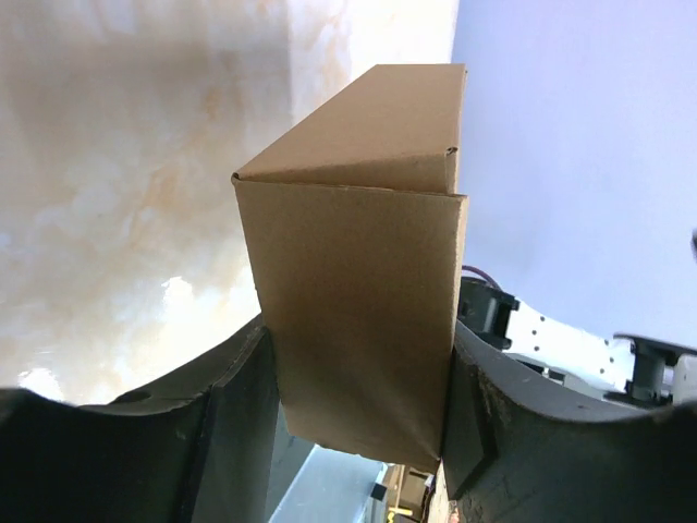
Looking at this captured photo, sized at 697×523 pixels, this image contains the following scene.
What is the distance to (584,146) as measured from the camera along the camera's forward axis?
0.65 m

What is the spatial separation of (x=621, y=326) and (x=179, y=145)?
31.86 inches

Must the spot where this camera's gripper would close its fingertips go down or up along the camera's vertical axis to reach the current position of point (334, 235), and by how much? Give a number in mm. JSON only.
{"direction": "up", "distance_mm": 25}

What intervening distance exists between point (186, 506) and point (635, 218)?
0.76 meters

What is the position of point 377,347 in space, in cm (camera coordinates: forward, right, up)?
(11.1, 0.6, -2.2)

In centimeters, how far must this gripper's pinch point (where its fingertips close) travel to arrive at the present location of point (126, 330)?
10.4

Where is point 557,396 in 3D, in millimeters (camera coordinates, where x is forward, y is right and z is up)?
(72, 35, -23)

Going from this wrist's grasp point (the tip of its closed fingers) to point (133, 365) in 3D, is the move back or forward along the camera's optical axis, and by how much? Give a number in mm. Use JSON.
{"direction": "forward", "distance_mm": 41}

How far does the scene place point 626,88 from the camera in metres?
0.59

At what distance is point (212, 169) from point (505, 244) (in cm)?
66.4

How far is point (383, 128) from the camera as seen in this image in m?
0.11

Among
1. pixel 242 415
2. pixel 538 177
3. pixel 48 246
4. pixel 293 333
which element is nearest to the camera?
pixel 242 415

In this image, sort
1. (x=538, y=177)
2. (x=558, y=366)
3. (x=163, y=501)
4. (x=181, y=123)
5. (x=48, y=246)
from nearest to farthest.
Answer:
(x=163, y=501) → (x=48, y=246) → (x=181, y=123) → (x=558, y=366) → (x=538, y=177)

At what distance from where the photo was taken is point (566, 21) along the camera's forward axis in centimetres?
58.6

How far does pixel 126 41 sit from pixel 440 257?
140 mm

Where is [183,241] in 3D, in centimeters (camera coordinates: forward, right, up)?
(20.2, -8.1, 1.0)

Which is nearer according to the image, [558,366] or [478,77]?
[558,366]

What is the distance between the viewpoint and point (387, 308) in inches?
4.09

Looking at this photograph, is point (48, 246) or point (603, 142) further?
point (603, 142)

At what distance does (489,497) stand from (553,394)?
0.03 meters

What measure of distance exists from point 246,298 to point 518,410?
0.717 ft

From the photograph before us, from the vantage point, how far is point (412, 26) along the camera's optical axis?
0.43m

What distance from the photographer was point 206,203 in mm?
210

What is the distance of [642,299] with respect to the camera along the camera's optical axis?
2.346 feet

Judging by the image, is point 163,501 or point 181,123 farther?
point 181,123

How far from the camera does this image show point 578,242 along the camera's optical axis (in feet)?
2.35

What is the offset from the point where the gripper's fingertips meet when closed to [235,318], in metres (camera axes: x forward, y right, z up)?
(0.110, -0.073, -0.015)
